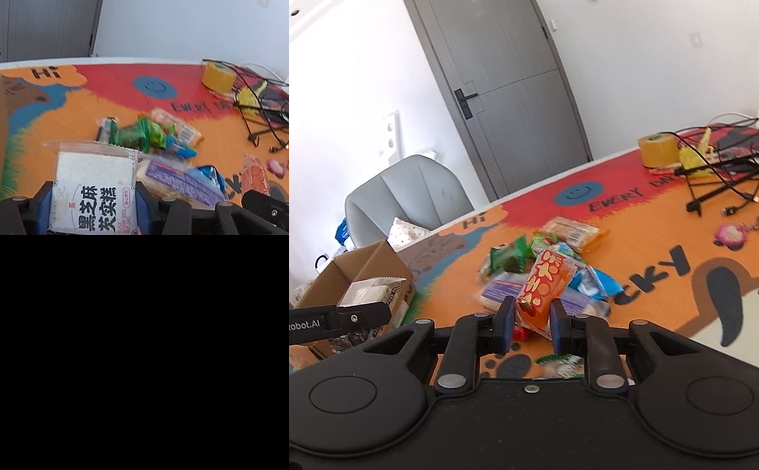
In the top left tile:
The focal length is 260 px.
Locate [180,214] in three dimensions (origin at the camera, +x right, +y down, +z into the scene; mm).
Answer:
(14, 35, 90)

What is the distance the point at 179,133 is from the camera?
0.385 meters

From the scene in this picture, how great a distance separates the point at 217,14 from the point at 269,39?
0.284 m

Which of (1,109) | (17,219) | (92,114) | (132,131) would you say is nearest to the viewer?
(17,219)

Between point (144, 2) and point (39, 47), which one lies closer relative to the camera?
point (144, 2)

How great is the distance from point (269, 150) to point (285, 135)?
113 millimetres

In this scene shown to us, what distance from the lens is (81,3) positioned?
1.829 meters

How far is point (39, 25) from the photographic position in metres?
1.751

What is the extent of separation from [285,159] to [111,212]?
1.485 ft

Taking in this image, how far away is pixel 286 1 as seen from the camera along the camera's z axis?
2.520 feet

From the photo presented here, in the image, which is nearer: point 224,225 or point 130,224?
point 224,225

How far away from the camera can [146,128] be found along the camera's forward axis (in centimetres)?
35.8

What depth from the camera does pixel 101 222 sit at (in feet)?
0.397

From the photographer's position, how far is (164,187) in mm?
268

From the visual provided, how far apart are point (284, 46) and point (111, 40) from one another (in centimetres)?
131.8

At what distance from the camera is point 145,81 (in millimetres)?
544

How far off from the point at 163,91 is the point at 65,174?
1.351ft

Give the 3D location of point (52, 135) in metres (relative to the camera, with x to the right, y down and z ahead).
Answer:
(-0.123, 0.024, 0.336)

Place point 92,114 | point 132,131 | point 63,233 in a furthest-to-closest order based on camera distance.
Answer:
point 92,114 > point 132,131 > point 63,233

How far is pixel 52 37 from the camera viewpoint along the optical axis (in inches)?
73.32

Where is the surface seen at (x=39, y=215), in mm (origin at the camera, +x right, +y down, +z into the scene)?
(-41, 40, 94)

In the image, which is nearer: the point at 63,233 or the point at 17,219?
the point at 17,219

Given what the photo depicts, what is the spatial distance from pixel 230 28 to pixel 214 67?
0.514 m
